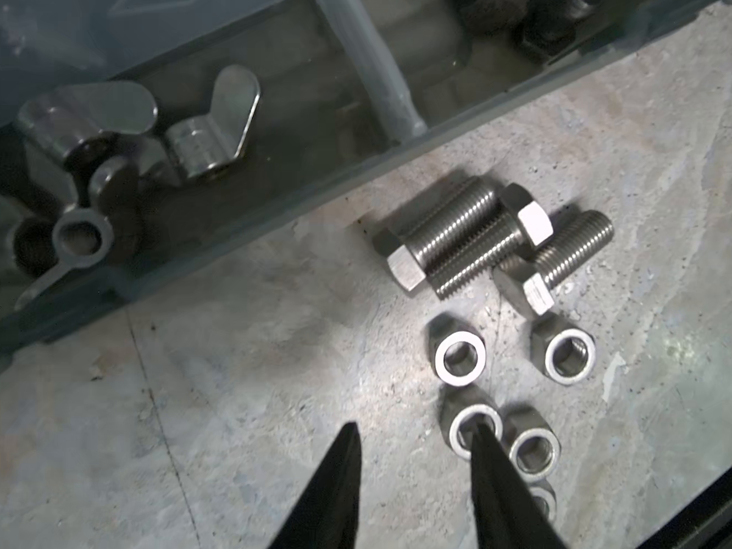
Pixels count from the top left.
As a diptych made by cutting this image in two, which panel shows the leading nut at pixel column 531, row 442, left or right?
(A) right
(B) left
(A)

Swiping the silver screw at pixel column 520, row 225 away from the gripper: left or right, from the camera's view?
(A) left
(B) right
(B)

